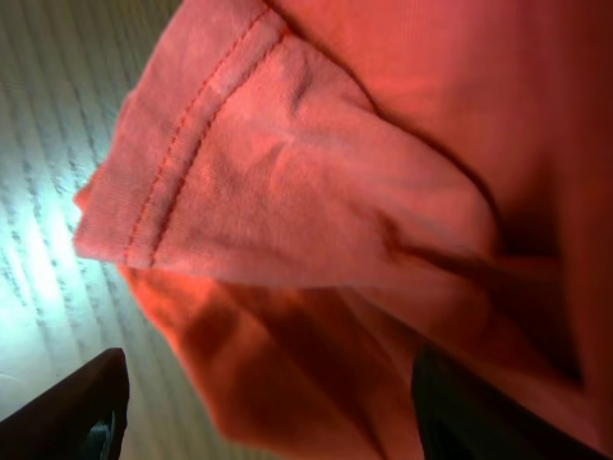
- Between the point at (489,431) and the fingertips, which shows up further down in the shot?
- the point at (489,431)
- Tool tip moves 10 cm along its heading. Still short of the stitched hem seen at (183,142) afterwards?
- no
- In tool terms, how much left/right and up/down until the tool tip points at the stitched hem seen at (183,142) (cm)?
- 2.6 cm to the left, 4.2 cm up
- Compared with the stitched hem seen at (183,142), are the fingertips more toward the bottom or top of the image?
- bottom
